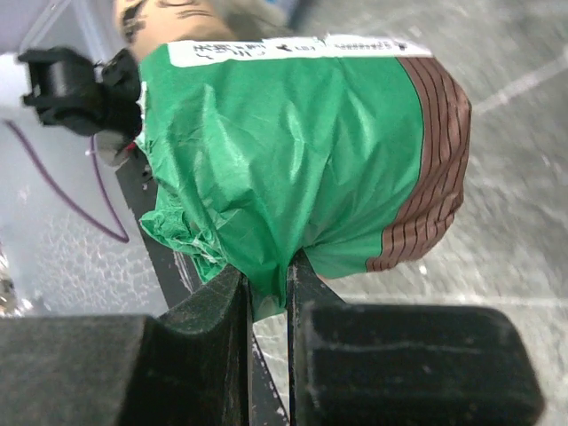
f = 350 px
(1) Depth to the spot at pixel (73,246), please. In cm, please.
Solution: 59.3 centimeters
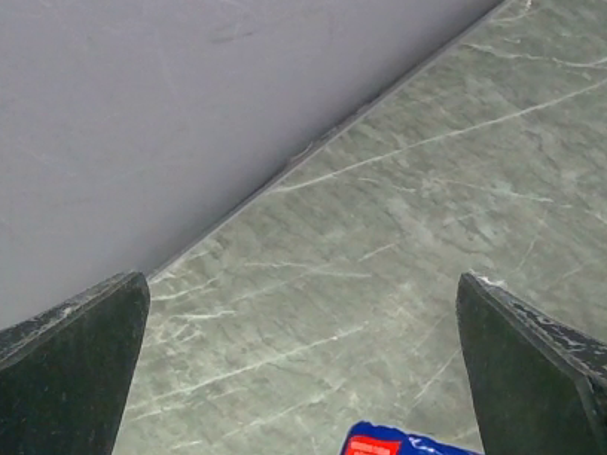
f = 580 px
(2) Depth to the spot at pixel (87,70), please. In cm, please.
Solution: 29.6 centimeters
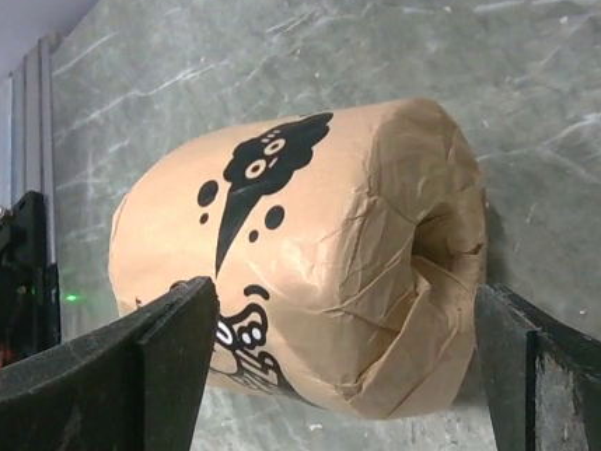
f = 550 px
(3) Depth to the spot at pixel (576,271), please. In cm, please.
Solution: 19.7 centimeters
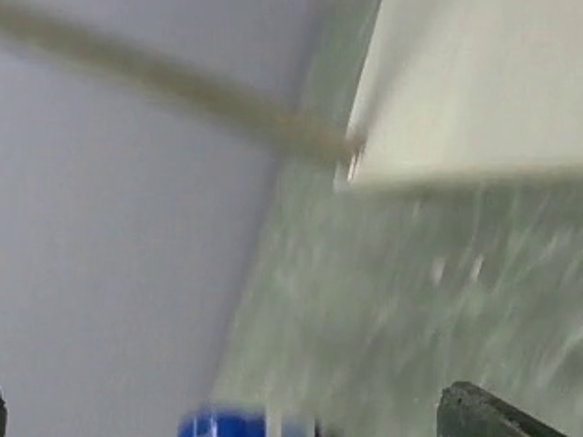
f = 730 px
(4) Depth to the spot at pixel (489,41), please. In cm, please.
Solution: 41.0 centimeters
